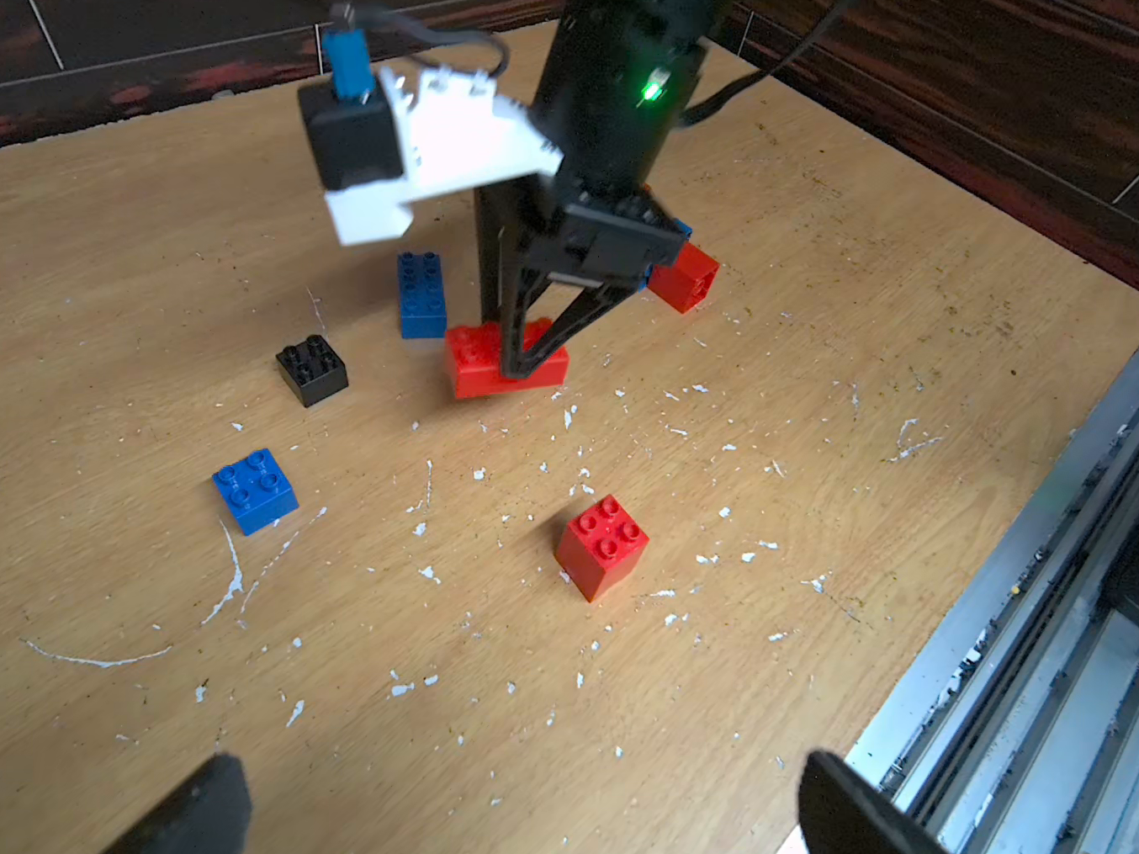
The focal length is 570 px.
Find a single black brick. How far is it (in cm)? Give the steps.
Position in the image: (312, 369)
Edge pixels: (299, 343), (327, 397)
Size in the image = √((327 − 299)² + (397 − 343)²) = 61 px
Actual size ≈ 3.8 cm
Distance = focal length × actual size / size in the image = 570 × 3.8 / 61 = 35.5 cm
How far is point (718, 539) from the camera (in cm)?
34.2
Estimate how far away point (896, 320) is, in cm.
47.7
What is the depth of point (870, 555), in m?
0.35
